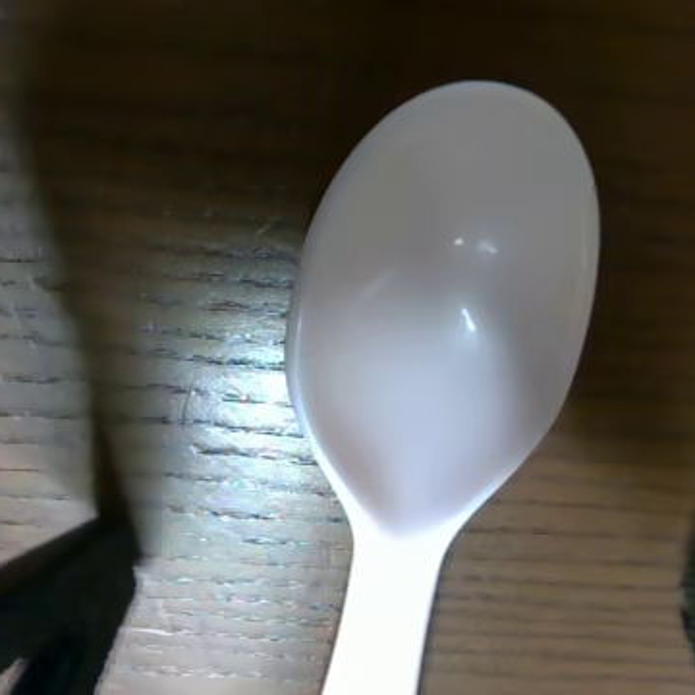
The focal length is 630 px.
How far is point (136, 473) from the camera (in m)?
0.09
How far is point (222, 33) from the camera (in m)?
0.06
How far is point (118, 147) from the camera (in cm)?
6.7
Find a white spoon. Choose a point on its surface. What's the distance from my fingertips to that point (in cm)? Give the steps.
Where the fingertips would meet: pixel (402, 575), depth ≈ 9.5 cm
White spoon: pixel (444, 331), depth ≈ 7.0 cm
Forward = object depth - fingertip depth = 7.0 - 9.5 = -2.5 cm
Right of the fingertips ≈ 0.5 cm
Down from the fingertips ≈ -3.6 cm
Straight-line distance = √(forward² + right² + down²) = √((-2.5)² + 0.5² + (-3.6)²) = 4.4 cm
